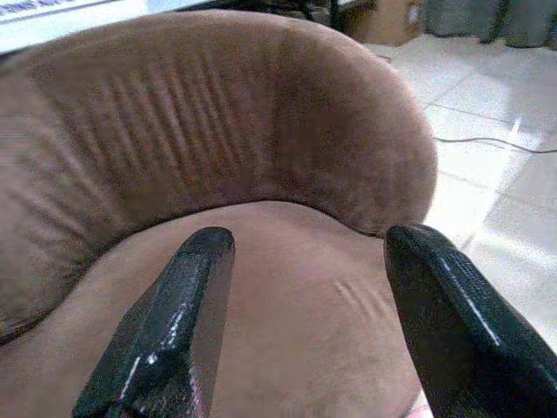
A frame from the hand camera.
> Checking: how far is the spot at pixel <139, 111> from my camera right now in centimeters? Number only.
65.0
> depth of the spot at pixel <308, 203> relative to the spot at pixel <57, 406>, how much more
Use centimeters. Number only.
26.8
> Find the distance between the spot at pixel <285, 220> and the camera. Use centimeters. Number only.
70.0
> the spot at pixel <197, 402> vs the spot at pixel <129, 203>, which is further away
spot at pixel <129, 203>
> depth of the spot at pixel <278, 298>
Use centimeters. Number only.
54.4
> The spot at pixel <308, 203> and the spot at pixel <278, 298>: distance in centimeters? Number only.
24.8
